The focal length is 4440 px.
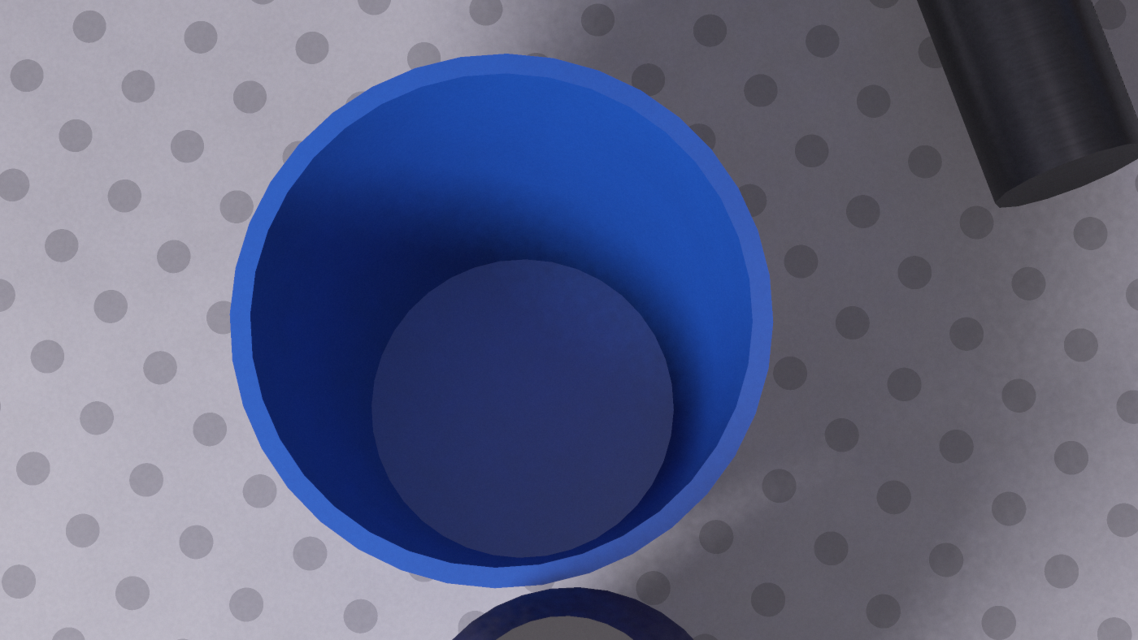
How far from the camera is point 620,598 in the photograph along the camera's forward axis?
635 millimetres

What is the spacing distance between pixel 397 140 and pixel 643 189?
0.129ft

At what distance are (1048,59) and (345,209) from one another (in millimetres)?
120

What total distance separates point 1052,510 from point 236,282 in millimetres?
154

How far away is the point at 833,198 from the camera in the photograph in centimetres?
73.9

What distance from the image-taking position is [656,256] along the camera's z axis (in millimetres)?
702

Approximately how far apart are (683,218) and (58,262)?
0.121 metres

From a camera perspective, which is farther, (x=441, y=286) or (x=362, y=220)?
(x=441, y=286)

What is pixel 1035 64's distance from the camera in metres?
0.715

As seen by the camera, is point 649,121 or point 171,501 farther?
point 171,501

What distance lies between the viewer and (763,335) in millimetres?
648

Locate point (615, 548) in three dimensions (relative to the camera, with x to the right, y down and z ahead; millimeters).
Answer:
(7, 33, 643)

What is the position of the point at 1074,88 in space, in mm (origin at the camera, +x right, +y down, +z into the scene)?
(81, -37, 714)

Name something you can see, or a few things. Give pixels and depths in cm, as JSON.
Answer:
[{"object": "cup", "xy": [501, 321], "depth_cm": 73.2}]

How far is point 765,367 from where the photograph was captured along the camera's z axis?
647mm

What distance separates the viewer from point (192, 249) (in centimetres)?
74.0

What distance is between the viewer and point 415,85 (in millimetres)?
656
